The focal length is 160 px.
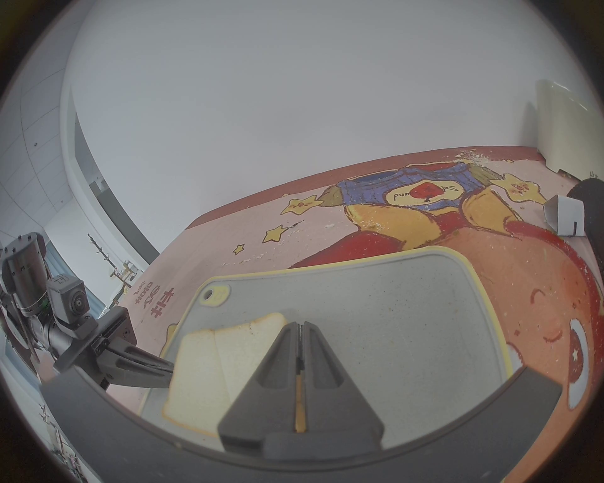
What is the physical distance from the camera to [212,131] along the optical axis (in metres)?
0.345

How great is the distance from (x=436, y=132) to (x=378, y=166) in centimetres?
14.6

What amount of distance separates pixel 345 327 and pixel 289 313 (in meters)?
0.042

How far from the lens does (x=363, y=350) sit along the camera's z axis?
0.242ft

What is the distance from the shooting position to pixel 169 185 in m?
0.514

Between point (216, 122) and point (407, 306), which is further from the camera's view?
point (216, 122)

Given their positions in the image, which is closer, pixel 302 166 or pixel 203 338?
pixel 203 338

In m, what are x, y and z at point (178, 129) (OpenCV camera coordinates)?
(-0.367, -0.337, 0.354)

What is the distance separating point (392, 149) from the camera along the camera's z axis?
274mm

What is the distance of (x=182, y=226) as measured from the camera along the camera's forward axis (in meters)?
0.659

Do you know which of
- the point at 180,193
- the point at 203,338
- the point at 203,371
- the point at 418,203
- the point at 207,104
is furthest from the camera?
the point at 180,193

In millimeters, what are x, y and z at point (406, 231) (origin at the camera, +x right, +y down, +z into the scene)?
(92, -9, 127)

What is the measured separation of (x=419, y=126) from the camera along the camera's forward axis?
22.6 centimetres

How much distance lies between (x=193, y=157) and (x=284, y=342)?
0.558 metres

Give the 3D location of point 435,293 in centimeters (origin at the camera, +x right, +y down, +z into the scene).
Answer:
(8.0, 3.1, 7.8)

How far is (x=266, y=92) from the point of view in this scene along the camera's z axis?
0.261m

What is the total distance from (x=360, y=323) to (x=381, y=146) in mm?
331

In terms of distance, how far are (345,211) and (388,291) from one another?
0.118m

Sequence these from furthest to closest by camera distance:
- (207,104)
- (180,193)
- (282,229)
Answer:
(180,193) > (207,104) > (282,229)

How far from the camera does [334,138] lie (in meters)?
0.296

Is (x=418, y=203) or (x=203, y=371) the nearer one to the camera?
(x=203, y=371)

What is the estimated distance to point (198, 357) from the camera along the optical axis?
3.53 inches

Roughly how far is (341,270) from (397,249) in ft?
0.158
